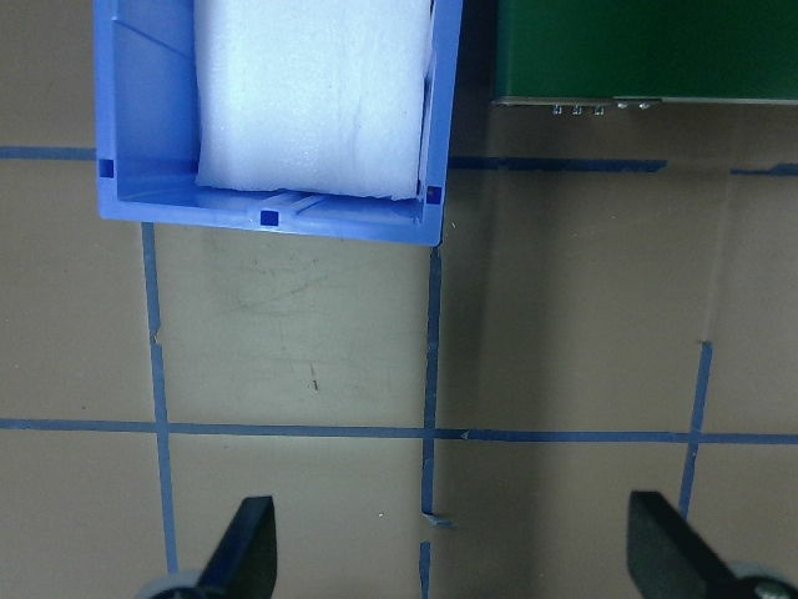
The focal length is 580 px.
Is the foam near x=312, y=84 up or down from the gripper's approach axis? up
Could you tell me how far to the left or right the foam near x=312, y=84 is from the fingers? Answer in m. 0.080 m to the left
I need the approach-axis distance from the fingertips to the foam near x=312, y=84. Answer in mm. 282 mm
